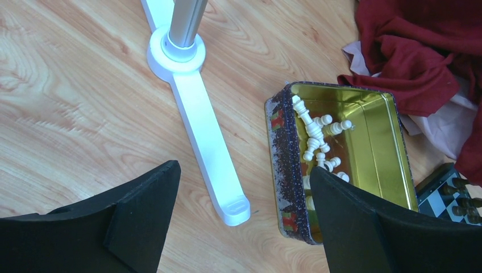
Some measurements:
- the dark red garment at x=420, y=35 lateral position vs fingertips: right by 241 mm
- forward distance from the jaw tips along the gripper's pointing direction to the dark red garment: 251 mm
- tool tip to the small cream pawn at x=314, y=143: 174 mm
